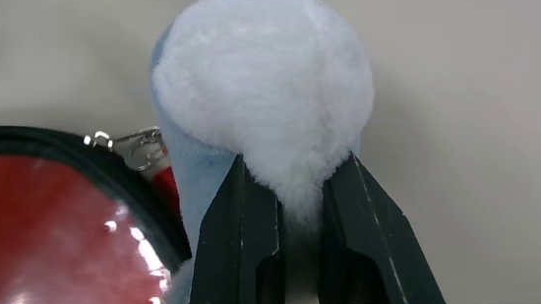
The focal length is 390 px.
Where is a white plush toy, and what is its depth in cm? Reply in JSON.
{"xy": [262, 78], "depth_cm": 7.4}
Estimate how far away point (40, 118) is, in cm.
16.6
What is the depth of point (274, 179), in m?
0.068
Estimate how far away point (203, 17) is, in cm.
8.2
